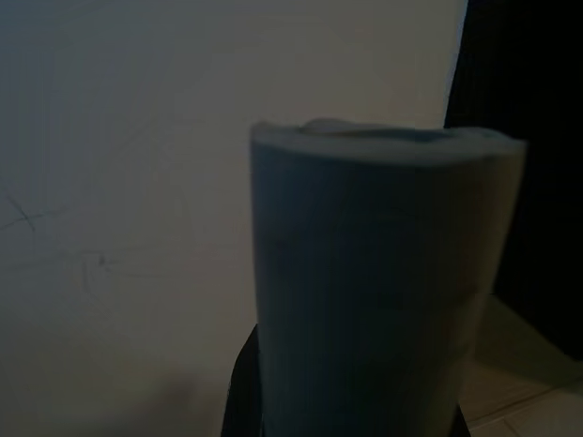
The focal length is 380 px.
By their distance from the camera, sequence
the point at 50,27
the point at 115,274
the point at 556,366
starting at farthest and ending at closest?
1. the point at 556,366
2. the point at 115,274
3. the point at 50,27

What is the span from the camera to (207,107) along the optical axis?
0.21 m

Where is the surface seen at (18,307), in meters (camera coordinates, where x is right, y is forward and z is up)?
(-0.165, 0.231, -0.054)

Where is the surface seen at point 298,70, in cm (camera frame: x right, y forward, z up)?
(0.4, 21.5, 8.4)

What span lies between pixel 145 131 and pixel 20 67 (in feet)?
0.20

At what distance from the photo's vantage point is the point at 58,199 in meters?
0.21

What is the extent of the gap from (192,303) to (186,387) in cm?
7.8

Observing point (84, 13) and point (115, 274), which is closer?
point (84, 13)

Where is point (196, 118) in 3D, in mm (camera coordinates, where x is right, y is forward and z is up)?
(-53, 213, 56)

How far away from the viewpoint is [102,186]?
0.21 meters

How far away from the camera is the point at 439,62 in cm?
23.3

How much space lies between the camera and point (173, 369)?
284mm

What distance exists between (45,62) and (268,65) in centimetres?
10.8

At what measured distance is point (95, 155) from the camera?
0.673 feet

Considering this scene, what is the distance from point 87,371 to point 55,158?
15.2cm

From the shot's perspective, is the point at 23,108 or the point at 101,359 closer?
the point at 23,108

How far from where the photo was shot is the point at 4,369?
0.803ft

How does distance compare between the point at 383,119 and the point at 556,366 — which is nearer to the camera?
the point at 383,119

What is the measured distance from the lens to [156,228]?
0.769 feet

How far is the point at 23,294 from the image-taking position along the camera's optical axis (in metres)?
0.23

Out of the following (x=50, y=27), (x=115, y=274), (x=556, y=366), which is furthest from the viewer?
(x=556, y=366)

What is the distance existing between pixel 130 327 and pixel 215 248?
81mm

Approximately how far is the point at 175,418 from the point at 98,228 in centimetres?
17.5
